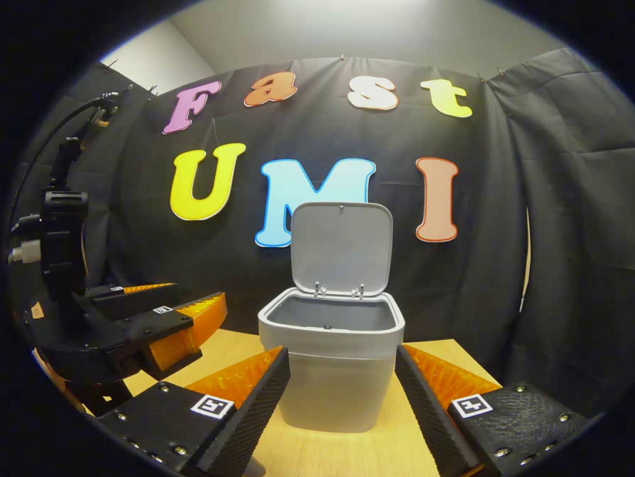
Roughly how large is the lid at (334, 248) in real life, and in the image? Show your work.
Physical span ≈ 18.7 cm
Opposite edges: (291, 248), (391, 248)
Span in the image = 391 − 291 = 100 px
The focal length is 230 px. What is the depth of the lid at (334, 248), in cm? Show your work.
Distance = focal length × physical span ÷ span in the image = 230 × 18.7 ÷ 100 = 43.0 cm
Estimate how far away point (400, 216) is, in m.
0.639
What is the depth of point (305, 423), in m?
0.281
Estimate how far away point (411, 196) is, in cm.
63.5
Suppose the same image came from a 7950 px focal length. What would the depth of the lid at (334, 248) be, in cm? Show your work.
Distance = focal length × physical span ÷ span in the image = 7950 × 18.7 ÷ 100 = 1486.7 cm
